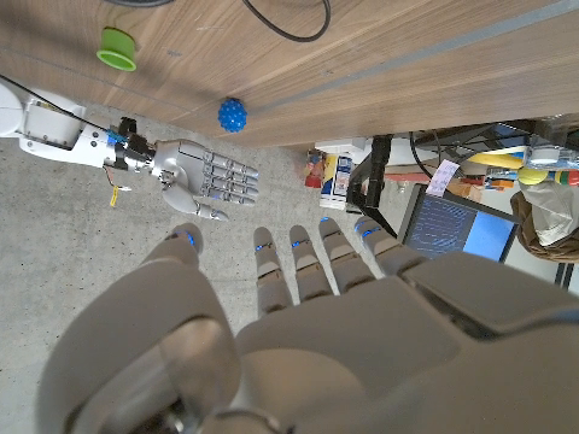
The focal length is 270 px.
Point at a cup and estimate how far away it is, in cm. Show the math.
Position in the image: (118, 48)
Opposite edges: (114, 67), (123, 31)
Apparent span = √((123 - 114)² + (67 - 31)²) = 37 px
True span ≈ 5.1 cm
Depth = focal length × true span / apparent span = 270 × 5.1 / 37 = 37.2 cm
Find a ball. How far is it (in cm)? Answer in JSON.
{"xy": [233, 115], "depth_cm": 54.0}
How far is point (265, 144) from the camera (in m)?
0.937
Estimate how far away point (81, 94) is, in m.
0.713
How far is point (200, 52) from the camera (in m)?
0.392
